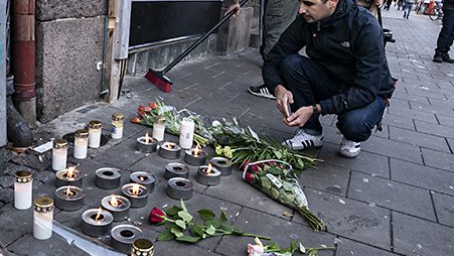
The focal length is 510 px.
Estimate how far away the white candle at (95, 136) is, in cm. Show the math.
Opposite edges: (94, 120), (94, 148)
True size ≈ 21.9 cm
Size in pixels = 148 - 120 = 28 px
Depth = focal length × true size / size in pixels = 510 × 21.9 / 28 = 398.9 cm
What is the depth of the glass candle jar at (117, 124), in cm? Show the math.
Opposite edges: (117, 112), (117, 139)
True size ≈ 22.0 cm
Size in pixels = 139 - 112 = 27 px
Depth = focal length × true size / size in pixels = 510 × 22.0 / 27 = 415.6 cm
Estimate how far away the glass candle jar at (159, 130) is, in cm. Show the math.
Opposite edges: (161, 116), (158, 141)
True size ≈ 21.2 cm
Size in pixels = √((161 - 158)² + (141 - 116)²) = 25 px
Depth = focal length × true size / size in pixels = 510 × 21.2 / 25 = 432.5 cm
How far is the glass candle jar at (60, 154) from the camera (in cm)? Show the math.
Opposite edges: (60, 138), (59, 170)
True size ≈ 22.1 cm
Size in pixels = √((60 - 59)² + (170 - 138)²) = 32 px
Depth = focal length × true size / size in pixels = 510 × 22.1 / 32 = 352.2 cm
